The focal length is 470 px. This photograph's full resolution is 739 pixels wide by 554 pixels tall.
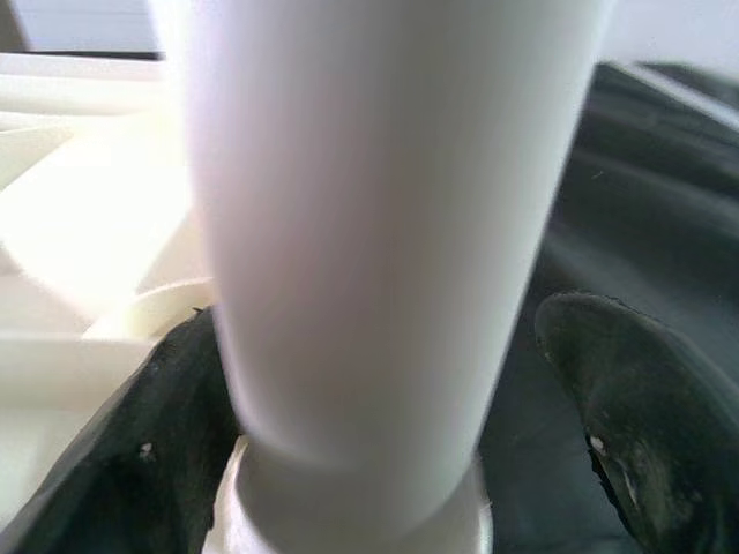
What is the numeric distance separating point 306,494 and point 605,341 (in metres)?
0.05

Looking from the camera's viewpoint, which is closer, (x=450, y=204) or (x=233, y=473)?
(x=450, y=204)

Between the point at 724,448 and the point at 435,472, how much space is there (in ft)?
0.12

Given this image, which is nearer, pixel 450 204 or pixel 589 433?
pixel 450 204

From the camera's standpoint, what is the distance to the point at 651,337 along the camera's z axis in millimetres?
69

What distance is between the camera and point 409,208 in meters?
0.05

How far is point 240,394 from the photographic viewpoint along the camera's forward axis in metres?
0.07

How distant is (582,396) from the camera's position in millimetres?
82

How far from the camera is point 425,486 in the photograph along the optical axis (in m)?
0.06

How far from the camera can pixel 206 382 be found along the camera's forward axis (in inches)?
2.64

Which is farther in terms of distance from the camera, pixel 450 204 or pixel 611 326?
pixel 611 326

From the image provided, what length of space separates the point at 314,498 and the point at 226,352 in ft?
0.08

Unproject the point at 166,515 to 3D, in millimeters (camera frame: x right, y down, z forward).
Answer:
(-27, 32, 61)

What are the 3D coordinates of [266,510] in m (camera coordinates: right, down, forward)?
(-0.016, 0.038, 0.072)

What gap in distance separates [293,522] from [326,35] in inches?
2.60

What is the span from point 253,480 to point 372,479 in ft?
0.07

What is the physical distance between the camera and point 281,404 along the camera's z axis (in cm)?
6.2

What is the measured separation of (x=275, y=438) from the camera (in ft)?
0.21

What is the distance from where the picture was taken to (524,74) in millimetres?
45

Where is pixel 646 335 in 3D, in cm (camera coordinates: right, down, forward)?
(4.2, 1.0, 7.0)
